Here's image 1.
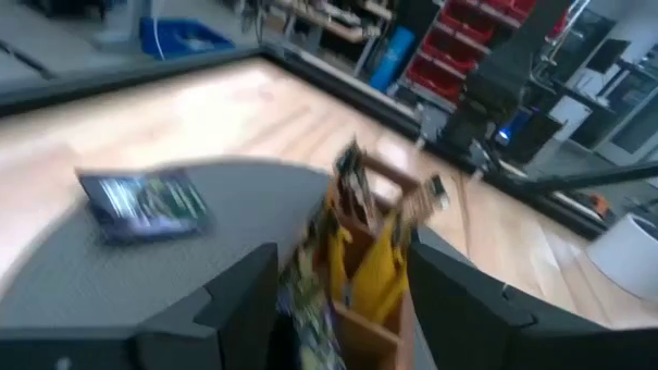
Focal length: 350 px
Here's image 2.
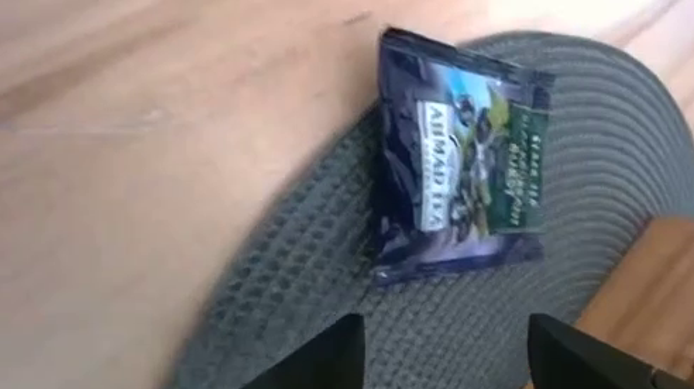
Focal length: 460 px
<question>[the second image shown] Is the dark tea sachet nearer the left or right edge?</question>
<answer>right</answer>
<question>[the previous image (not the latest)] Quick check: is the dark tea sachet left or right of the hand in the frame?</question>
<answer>left</answer>
